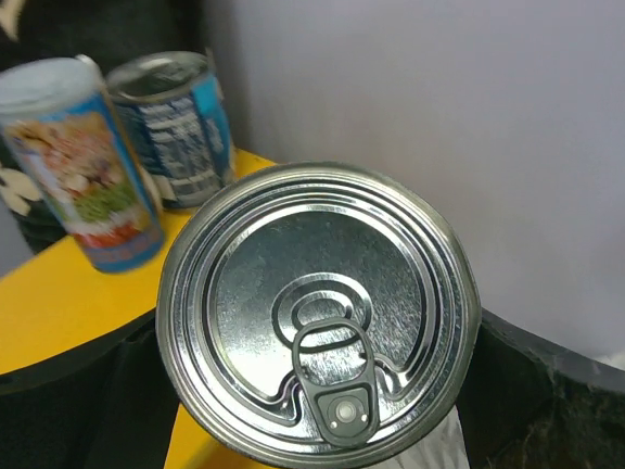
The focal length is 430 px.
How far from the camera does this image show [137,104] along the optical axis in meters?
0.311

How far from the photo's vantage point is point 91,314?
0.309 m

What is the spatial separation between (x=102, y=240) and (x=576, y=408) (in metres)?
0.317

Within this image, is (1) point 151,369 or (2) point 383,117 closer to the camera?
(1) point 151,369

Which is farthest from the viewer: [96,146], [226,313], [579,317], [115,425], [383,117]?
[579,317]

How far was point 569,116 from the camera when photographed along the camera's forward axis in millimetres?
421

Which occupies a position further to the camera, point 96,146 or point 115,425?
point 96,146

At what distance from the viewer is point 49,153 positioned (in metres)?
0.263

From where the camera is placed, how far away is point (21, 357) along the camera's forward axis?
28.7 centimetres

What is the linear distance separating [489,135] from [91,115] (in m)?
0.394

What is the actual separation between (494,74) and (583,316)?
1.164ft

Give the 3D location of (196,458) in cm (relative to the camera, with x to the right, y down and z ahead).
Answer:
(-6.4, 12.4, 23.0)

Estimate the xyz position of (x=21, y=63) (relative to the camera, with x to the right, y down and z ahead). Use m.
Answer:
(-0.285, -0.167, 0.422)

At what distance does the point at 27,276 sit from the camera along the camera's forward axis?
346 mm

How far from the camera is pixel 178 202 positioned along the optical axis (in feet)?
1.224

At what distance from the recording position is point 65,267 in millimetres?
349

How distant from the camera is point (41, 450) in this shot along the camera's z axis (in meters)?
0.065

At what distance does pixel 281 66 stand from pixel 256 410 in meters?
0.516

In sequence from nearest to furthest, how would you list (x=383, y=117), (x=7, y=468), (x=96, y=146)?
(x=7, y=468) < (x=96, y=146) < (x=383, y=117)

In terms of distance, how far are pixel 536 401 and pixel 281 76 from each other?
544 mm

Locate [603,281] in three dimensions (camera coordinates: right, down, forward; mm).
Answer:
(362, 59, 514)

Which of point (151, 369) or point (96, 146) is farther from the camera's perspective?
point (96, 146)

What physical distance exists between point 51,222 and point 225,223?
505 mm
